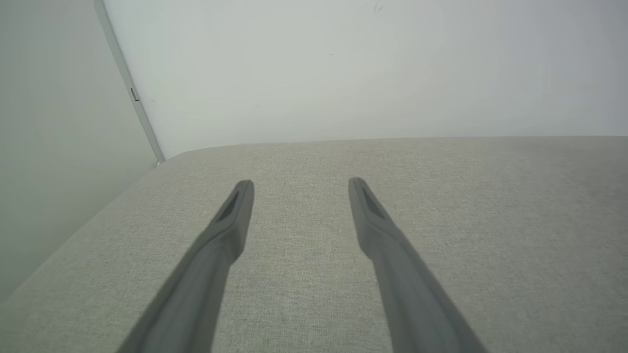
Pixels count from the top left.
Relative to the camera, the point at column 138, row 38 sits at a depth of 614 mm.
The metal strip seen at column 130, row 93 and the point at column 138, row 38 are 152 mm apart.
Seen from the camera, the point at column 317, row 154 lies at a depth of 449 mm.
Checking the metal strip seen at column 130, row 93 against the point at column 246, row 338, the one with less depth is the point at column 246, row 338.
The segment joining the point at column 317, row 154 and the point at column 145, row 296 has a length of 319 mm.
